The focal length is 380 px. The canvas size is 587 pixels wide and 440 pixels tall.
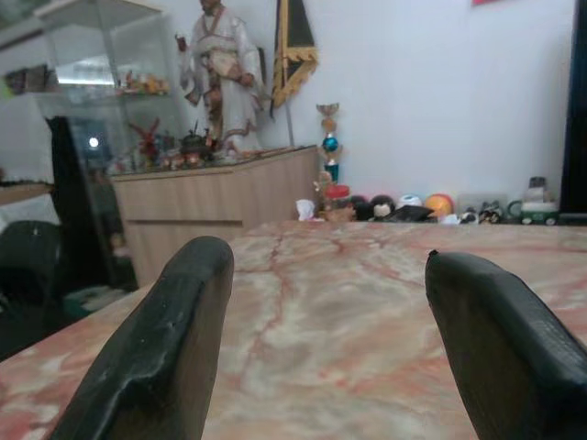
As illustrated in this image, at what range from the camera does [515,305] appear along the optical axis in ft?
0.23

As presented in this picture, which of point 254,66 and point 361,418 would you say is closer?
point 361,418

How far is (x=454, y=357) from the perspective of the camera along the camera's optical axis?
9.0 centimetres

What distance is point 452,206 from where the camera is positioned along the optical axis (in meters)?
1.34

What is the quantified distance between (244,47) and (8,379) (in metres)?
1.31

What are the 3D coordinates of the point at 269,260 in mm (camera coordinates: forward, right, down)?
(757, -54, 81)

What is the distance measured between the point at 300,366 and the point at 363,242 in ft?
1.42

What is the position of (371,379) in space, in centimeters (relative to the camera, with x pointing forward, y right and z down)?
(37.9, 7.8, 16.3)

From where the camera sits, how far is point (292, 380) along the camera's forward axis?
0.39 m

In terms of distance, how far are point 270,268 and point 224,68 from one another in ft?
3.20

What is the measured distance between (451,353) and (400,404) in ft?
0.95

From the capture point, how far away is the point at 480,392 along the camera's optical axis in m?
0.08

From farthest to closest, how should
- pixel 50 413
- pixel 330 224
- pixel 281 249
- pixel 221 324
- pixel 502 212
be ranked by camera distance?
pixel 502 212 > pixel 330 224 > pixel 281 249 > pixel 50 413 > pixel 221 324

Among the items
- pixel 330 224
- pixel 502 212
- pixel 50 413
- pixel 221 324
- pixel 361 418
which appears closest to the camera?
pixel 221 324

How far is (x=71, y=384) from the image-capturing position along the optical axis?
1.406 feet

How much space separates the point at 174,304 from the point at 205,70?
1.52m

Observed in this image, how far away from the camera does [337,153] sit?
1.55m

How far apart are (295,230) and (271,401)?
2.004 feet

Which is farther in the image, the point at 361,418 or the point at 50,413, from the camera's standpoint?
the point at 50,413

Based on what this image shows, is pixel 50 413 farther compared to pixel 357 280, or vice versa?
pixel 357 280

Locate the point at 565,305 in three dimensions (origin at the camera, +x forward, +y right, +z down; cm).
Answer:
(46.6, 34.5, 10.7)

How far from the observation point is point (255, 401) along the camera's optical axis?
0.37 m

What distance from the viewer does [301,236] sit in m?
0.90
